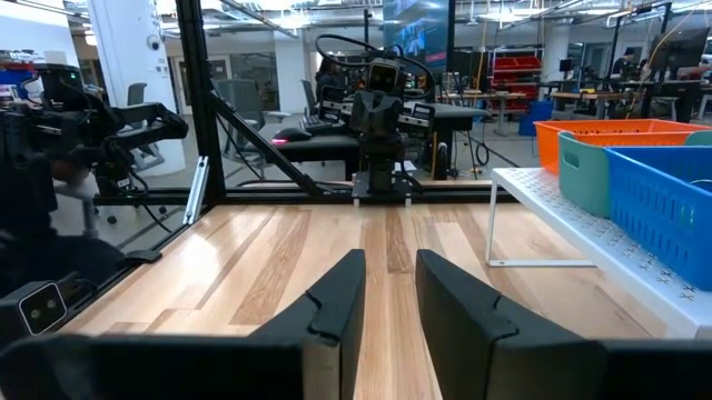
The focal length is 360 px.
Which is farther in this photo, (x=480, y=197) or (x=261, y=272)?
(x=480, y=197)

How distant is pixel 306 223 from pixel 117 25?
10.440 ft

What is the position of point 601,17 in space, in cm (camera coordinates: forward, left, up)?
(431.0, -294.4, 223.7)

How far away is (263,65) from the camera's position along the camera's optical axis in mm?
4231

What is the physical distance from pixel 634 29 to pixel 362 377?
218.43 inches

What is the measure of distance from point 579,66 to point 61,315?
5450 mm

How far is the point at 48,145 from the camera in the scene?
625mm

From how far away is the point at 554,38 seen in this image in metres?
4.44

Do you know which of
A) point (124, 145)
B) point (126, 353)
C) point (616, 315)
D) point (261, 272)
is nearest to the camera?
point (126, 353)

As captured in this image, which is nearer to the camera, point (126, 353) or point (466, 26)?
point (126, 353)

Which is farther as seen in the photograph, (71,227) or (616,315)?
(71,227)

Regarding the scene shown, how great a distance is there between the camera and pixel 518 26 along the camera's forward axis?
4.44m

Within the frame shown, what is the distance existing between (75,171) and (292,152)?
0.56 meters

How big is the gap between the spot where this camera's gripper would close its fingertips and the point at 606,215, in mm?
270

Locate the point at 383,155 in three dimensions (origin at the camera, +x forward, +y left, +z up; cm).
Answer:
(74.7, -5.5, 9.9)

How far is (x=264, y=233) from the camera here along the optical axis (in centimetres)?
63.4

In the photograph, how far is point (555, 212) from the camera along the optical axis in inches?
12.63

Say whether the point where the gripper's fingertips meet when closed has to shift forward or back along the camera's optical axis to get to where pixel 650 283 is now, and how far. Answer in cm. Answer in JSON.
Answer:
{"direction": "forward", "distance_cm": 9.9}

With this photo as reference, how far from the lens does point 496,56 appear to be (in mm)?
4496

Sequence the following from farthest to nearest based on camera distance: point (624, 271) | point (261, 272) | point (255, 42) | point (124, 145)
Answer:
point (255, 42), point (124, 145), point (261, 272), point (624, 271)

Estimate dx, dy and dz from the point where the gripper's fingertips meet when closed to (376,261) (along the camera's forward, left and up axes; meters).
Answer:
(0.422, -0.019, -0.068)

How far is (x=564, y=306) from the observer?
418 millimetres

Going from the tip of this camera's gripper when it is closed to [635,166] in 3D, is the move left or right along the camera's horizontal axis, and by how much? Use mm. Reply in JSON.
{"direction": "right", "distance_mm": 176}

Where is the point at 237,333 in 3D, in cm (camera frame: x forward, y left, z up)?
(38.4, 12.7, -14.0)

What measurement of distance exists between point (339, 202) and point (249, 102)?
295.8 cm

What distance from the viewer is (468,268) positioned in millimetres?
507

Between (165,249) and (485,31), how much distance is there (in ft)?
15.66
